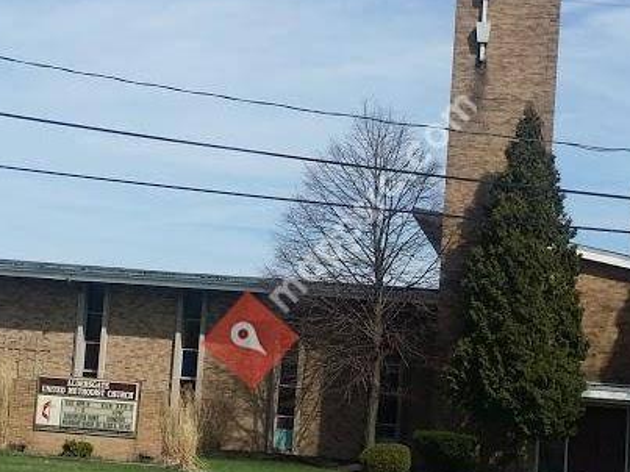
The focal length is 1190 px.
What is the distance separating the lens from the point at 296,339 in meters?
36.1

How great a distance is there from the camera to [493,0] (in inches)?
1359

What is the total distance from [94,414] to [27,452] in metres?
1.73

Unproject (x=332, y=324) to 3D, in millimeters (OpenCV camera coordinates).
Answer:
(486, 2495, 33545)

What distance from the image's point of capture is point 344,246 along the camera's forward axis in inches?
1321

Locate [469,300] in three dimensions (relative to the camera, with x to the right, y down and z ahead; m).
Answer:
(4.12, 1.73, 31.51)

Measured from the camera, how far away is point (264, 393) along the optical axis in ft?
122

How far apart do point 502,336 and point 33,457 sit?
12099mm

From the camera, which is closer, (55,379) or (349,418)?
(55,379)

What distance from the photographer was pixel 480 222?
32558mm

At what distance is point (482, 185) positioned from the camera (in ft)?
110

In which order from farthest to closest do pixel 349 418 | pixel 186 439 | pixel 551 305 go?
pixel 349 418 > pixel 551 305 > pixel 186 439

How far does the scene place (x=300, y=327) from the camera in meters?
35.0

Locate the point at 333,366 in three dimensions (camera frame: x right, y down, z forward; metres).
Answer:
(0.54, 3.72, 33.85)

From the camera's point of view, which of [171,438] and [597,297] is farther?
[597,297]

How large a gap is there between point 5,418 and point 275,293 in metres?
10.4

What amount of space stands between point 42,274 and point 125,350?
3550 mm

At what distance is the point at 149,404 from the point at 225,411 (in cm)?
938

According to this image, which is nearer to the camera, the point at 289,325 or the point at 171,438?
the point at 171,438

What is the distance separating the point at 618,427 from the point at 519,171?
8.04 meters

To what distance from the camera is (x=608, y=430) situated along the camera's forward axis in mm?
33676

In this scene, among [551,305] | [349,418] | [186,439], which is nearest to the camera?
[186,439]

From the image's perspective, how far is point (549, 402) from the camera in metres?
30.2
